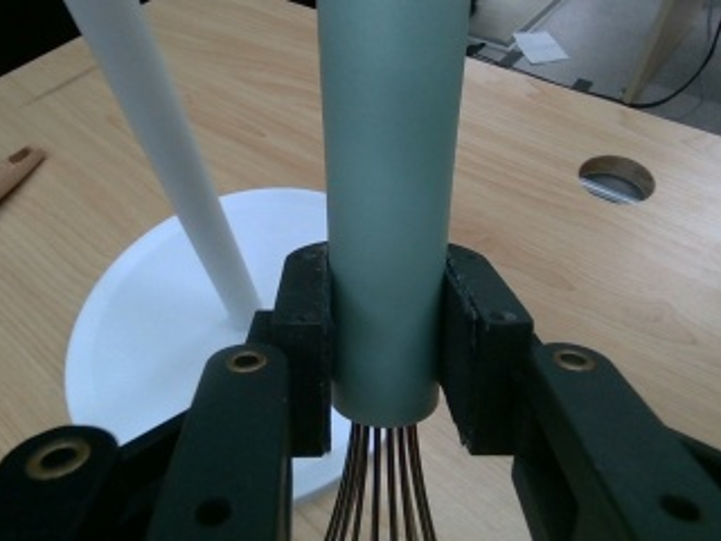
<question>What's the camera depth reading for point (165, 93), in cm? Leave out the unit.</question>
<answer>16.6</answer>
<question>Is point (539, 280) nearer than 40cm to the camera or not?</question>
<answer>Yes</answer>
<question>What distance separates point (661, 163) from point (591, 276), in cm? Leave out the unit.</question>
<answer>12.0</answer>
<question>What is the true 3D distance from point (165, 93) to point (411, 348), in cm? Leave out the unit.</question>
<answer>13.0</answer>
<question>the depth at point (591, 276), in cm? Leave out the unit.</question>
<answer>29.0</answer>
<question>What's the z-distance of point (661, 163) from the camera, in cm? Leave out the unit.</question>
<answer>34.3</answer>
<question>Say the depth of point (562, 249). Use cm. Leave out the unit.</question>
<answer>30.4</answer>
<question>How far into the scene is point (546, 262), counting from the camera, in cm? Leave out the unit.</question>
<answer>29.8</answer>
